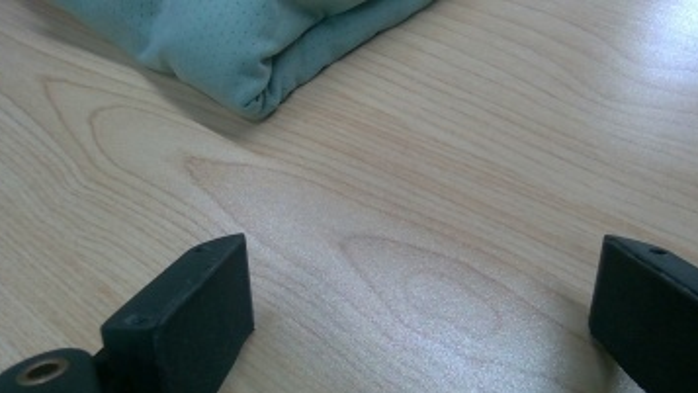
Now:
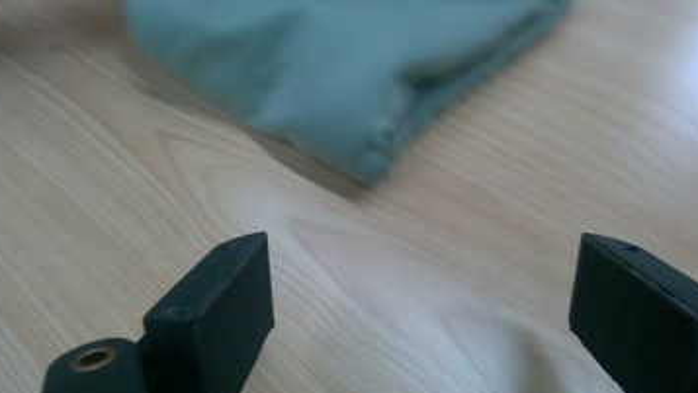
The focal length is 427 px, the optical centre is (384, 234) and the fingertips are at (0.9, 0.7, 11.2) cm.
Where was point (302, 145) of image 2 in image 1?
[182, 75]
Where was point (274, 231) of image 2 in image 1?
[164, 168]
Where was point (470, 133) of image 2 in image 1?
[382, 64]
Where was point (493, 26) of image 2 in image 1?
out of view
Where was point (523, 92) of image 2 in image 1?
[445, 25]
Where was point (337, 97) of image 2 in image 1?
[215, 18]
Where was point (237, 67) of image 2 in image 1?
out of view
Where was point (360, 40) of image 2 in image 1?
out of view
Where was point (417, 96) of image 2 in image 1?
[310, 24]
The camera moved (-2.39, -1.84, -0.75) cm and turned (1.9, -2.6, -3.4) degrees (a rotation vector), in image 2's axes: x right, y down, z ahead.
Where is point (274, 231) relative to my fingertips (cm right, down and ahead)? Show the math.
Match in image 1: (164, 168)
Lens distortion: small
Corrected for the turn = (164, 168) rotated by (-1.9, 2.6, 3.4) degrees = (193, 172)
Shift in x = 193 - 274 = -81 px
Pixels from centre = 193 - 384 = -191 px
Depth = (focal length · move right - pixels from centre · move ahead) / shift = (427 · (-2.39) - (-191) · (-0.75)) / (-81) = (-1020.53 - 143.25) / (-81) = -1163.78 / (-81) = 14.4 cm
Right of the camera = (x - centre x) · depth / focal length = (274 - 384) · 14.4 / 427 = -3.7 cm
Down from the camera = (y - centre y) · depth / focal length = (231 - 234) · 14.4 / 427 = -0.1 cm
From the fingertips = (right, down, depth) - fingertips = (-3.7, -0.1, 14.4) - (0.9, 0.7, 11.2) = (-4.6, -0.8, 3.2) cm
Between the fingers? no
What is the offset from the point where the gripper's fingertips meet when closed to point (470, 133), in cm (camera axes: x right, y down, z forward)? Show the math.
Match in image 1: (382, 64)
Lens distortion: small
Corrected for the turn = (382, 64) rotated by (-1.9, 2.6, 3.4) degrees = (411, 81)
Shift in x = 411 - 470 = -59 px
Pixels from centre = 411 - 384 = 27 px
Depth = (focal length · move right - pixels from centre · move ahead) / shift = (427 · (-2.39) - 27 · (-0.75)) / (-59) = (-1020.53 - (-20.25)) / (-59) = -1000.28 / (-59) = 17.0 cm
Right of the camera = (x - centre x) · depth / focal length = (470 - 384) · 17.0 / 427 = 3.4 cm
Down from the camera = (y - centre y) · depth / focal length = (133 - 234) · 17.0 / 427 = -4.0 cm
From the fingertips = (right, down, depth) - fingertips = (3.4, -4.0, 17.0) - (0.9, 0.7, 11.2) = (2.5, -4.7, 5.8) cm
Between the fingers? no
